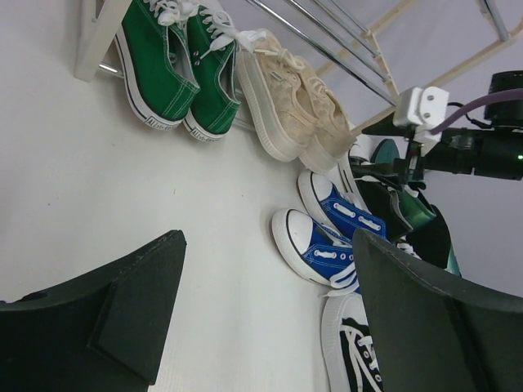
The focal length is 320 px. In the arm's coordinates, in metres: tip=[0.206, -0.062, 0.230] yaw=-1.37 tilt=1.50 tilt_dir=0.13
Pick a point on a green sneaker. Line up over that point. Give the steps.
Green sneaker: pixel (162, 87)
Where the gripper would land: (105, 319)
Offset right in the picture ≈ -0.033 m (measured in the arm's xy plane; from this camera angle, the point appears right of the landing spot)
Offset up in the picture ≈ 0.216 m
Picture right, in the arm's axes = (cos(yaw), sin(yaw)) = (cos(-1.37), sin(-1.37)) = (0.199, -0.980)
Picture up, in the arm's axes = (-sin(yaw), cos(yaw)) = (0.980, 0.199)
Move = offset right · picture right + offset up · picture up = -0.033 · (0.199, -0.980) + 0.216 · (0.980, 0.199) = (0.205, 0.075) m
New position = tip + move = (0.206, -0.062) + (0.205, 0.075) = (0.411, 0.013) m
Length of the move = √(0.205² + 0.075²) = 0.218 m
Already lined up (within 0.02 m)? 0.218 ≥ 0.02, so no
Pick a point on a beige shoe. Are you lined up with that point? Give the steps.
Beige shoe: pixel (333, 139)
Where the gripper would land: (105, 319)
Offset right in the picture ≈ 0.244 m
Offset up in the picture ≈ 0.307 m
Picture right, in the arm's axes = (cos(yaw), sin(yaw)) = (cos(-1.37), sin(-1.37)) = (0.199, -0.980)
Picture up, in the arm's axes = (-sin(yaw), cos(yaw)) = (0.980, 0.199)
Move = offset right · picture right + offset up · picture up = 0.244 · (0.199, -0.980) + 0.307 · (0.980, 0.199) = (0.349, -0.178) m
New position = tip + move = (0.206, -0.062) + (0.349, -0.178) = (0.555, -0.240) m
Length of the move = √(0.349² + (-0.178)²) = 0.392 m
Lined up (within 0.02 m)? 0.392 ≥ 0.02, so no
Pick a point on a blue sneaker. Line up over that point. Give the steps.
Blue sneaker: pixel (319, 253)
Where the gripper would land: (105, 319)
Offset right in the picture ≈ 0.259 m
Offset up in the picture ≈ 0.130 m
Picture right, in the arm's axes = (cos(yaw), sin(yaw)) = (cos(-1.37), sin(-1.37)) = (0.199, -0.980)
Picture up, in the arm's axes = (-sin(yaw), cos(yaw)) = (0.980, 0.199)
Move = offset right · picture right + offset up · picture up = 0.259 · (0.199, -0.980) + 0.130 · (0.980, 0.199) = (0.179, -0.228) m
New position = tip + move = (0.206, -0.062) + (0.179, -0.228) = (0.385, -0.290) m
Length of the move = √(0.179² + (-0.228)²) = 0.290 m
Already lined up (within 0.02 m)? 0.290 ≥ 0.02, so no
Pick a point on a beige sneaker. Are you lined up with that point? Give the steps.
Beige sneaker: pixel (276, 93)
Where the gripper would land: (105, 319)
Offset right in the picture ≈ 0.123 m
Offset up in the picture ≈ 0.326 m
Picture right, in the arm's axes = (cos(yaw), sin(yaw)) = (cos(-1.37), sin(-1.37)) = (0.199, -0.980)
Picture up, in the arm's axes = (-sin(yaw), cos(yaw)) = (0.980, 0.199)
Move = offset right · picture right + offset up · picture up = 0.123 · (0.199, -0.980) + 0.326 · (0.980, 0.199) = (0.344, -0.056) m
New position = tip + move = (0.206, -0.062) + (0.344, -0.056) = (0.550, -0.118) m
Length of the move = √(0.344² + (-0.056)²) = 0.349 m
Lined up (within 0.02 m)? 0.349 ≥ 0.02, so no
